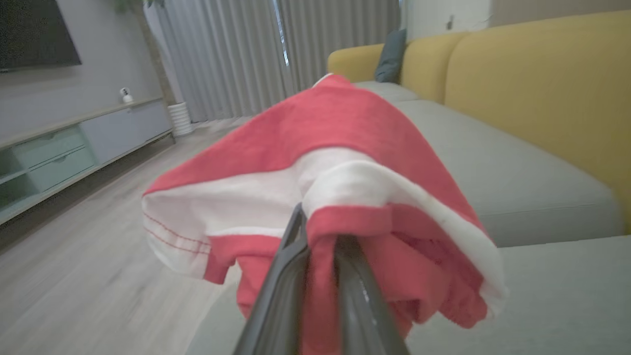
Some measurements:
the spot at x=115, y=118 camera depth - 1.97 metres
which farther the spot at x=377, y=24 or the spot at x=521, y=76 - the spot at x=377, y=24
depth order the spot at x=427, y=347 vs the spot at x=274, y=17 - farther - the spot at x=274, y=17
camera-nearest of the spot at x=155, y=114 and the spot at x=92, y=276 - the spot at x=92, y=276
